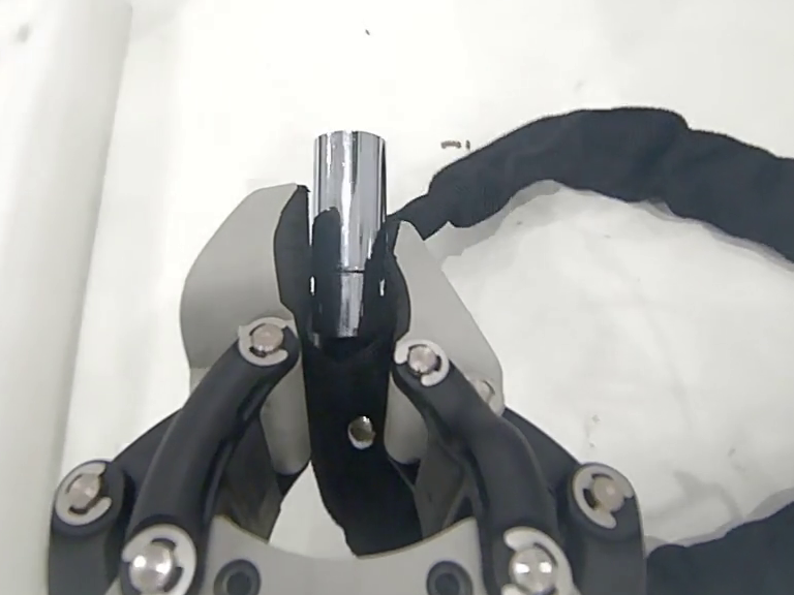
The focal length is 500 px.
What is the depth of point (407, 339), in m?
0.09
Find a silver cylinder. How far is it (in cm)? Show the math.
Position in the image: (349, 158)
Endpoints: (311, 233), (377, 235)
Apparent size = sqrt((377 - 311)^2 + (235 - 233)^2) = 66 px
Physical size: about 1.6 cm
Distance = focal length * physical size / apparent size = 500 * 1.6 / 66 = 12.1 cm
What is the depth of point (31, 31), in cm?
24.1
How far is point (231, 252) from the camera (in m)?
0.10
